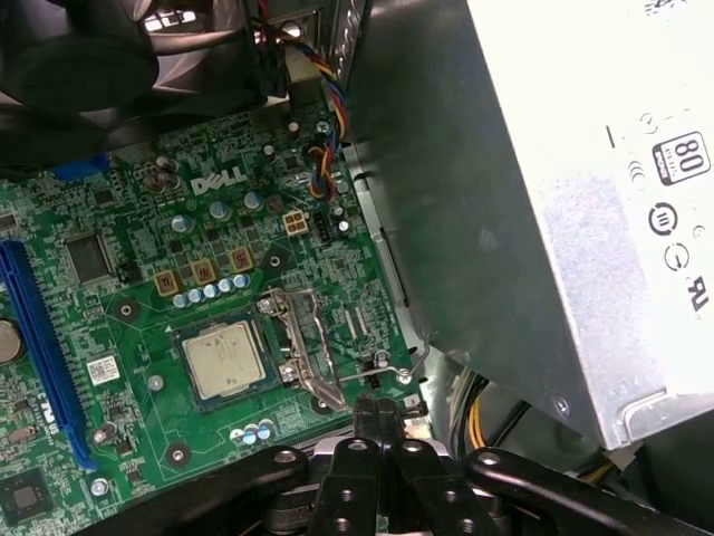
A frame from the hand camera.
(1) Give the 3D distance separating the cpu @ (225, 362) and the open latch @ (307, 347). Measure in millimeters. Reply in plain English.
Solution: The distance of the cpu @ (225, 362) from the open latch @ (307, 347) is about 40 millimeters.
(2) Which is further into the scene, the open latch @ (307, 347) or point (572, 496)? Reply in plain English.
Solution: Between point (572, 496) and the open latch @ (307, 347), the one that lies farther from the camera is the open latch @ (307, 347).
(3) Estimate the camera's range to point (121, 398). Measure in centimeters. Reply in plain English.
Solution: Looking through the camera, point (121, 398) is about 21.3 centimeters away.
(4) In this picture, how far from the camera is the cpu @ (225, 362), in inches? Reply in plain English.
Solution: The camera sees the cpu @ (225, 362) at a depth of 8.3 inches.
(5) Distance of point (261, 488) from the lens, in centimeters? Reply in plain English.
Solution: Along the camera's viewing axis, point (261, 488) is 9.4 centimeters out.
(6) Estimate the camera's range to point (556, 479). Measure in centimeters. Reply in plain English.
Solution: Point (556, 479) sits 9.5 centimeters from the camera.
